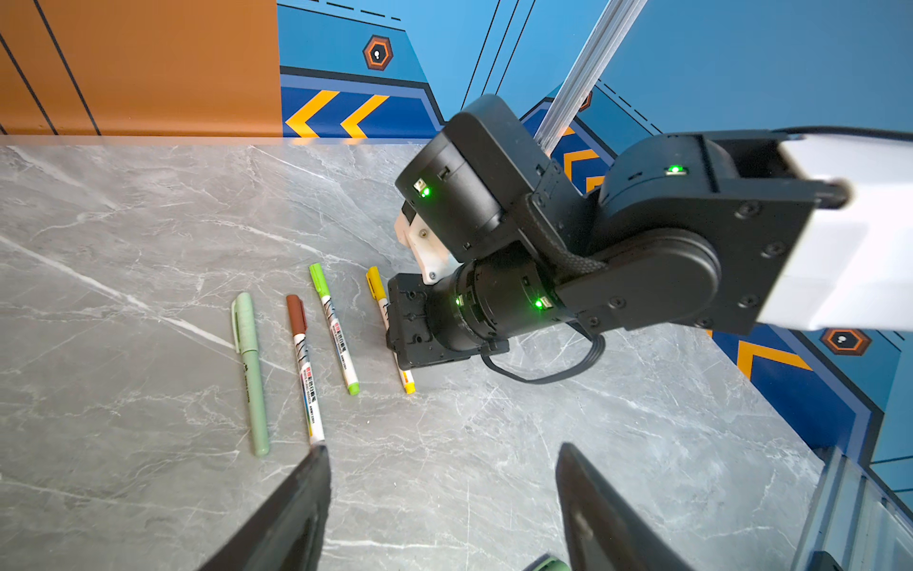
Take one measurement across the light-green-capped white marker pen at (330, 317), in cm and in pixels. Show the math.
Actual span: about 13.8 cm
Opposite edges: (313, 264), (356, 394)
Apparent span = sqrt((356 - 313)^2 + (394 - 264)^2) = 137 px
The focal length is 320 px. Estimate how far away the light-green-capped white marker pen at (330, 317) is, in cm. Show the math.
Depth = focal length * actual span / apparent span = 320 * 13.8 / 137 = 32.2 cm
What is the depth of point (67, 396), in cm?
22.5
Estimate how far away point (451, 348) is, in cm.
24.0
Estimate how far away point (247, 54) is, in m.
0.39
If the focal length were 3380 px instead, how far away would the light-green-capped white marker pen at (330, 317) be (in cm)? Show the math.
Depth = focal length * actual span / apparent span = 3380 * 13.8 / 137 = 340.5 cm
